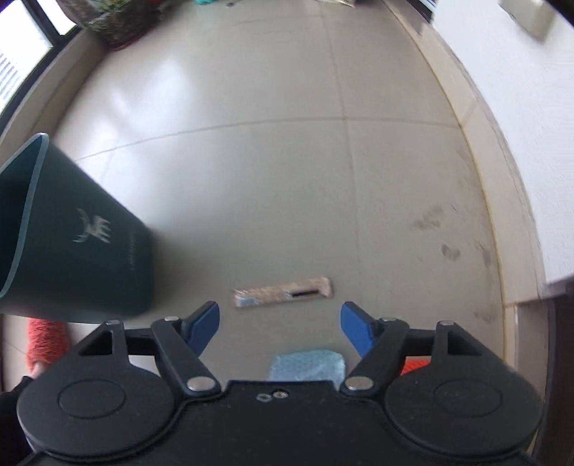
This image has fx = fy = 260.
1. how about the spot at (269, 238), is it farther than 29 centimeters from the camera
yes
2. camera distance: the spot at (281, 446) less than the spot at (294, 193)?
yes
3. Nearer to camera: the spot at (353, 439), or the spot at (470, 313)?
the spot at (353, 439)
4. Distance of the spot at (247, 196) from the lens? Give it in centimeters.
42.5 centimeters
